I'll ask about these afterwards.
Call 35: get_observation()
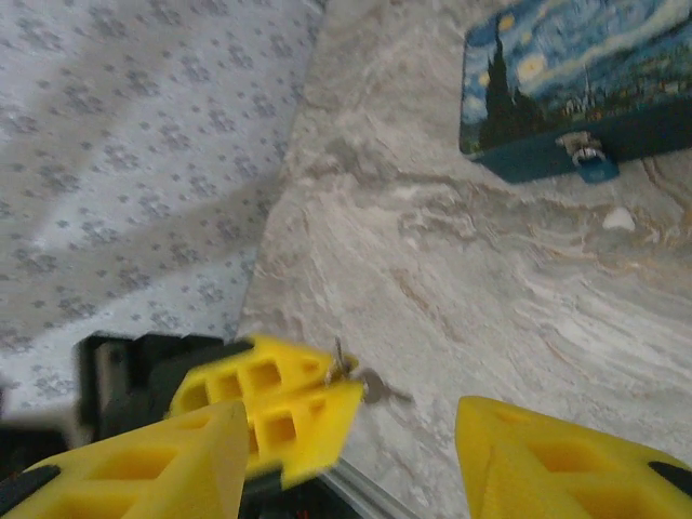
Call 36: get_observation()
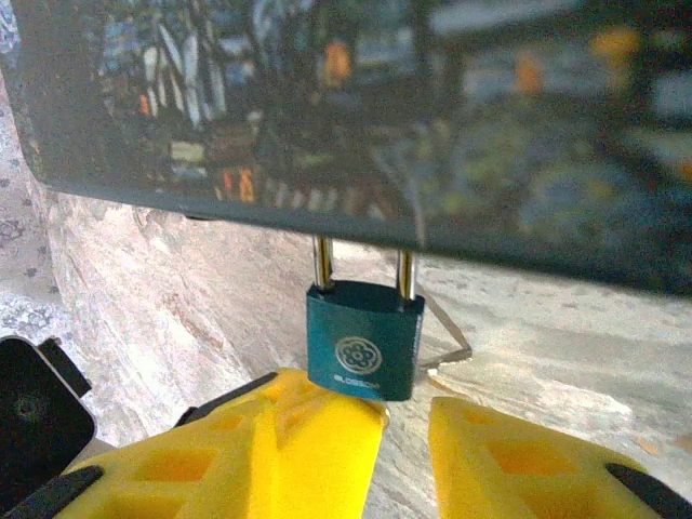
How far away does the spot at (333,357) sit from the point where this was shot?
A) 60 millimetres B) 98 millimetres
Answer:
B
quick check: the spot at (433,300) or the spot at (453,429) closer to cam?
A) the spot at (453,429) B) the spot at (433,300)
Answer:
A
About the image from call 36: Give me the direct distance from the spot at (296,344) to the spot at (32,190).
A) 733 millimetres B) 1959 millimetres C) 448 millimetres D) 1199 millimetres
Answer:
C
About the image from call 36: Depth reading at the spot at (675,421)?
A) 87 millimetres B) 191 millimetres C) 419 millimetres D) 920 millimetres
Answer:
A
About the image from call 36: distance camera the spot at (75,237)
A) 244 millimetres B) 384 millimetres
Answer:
B
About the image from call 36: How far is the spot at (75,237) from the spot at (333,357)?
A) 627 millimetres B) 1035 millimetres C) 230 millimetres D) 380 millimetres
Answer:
D
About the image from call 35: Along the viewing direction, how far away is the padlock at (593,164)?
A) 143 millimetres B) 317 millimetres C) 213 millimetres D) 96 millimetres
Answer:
B
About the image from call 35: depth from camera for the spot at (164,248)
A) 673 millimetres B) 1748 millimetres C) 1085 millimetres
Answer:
A
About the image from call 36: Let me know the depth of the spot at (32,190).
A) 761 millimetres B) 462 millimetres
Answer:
B
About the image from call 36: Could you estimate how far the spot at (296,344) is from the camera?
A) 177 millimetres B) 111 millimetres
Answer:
A
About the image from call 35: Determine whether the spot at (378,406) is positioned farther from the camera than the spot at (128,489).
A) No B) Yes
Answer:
B
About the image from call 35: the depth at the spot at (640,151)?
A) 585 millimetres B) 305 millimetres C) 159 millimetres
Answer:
B
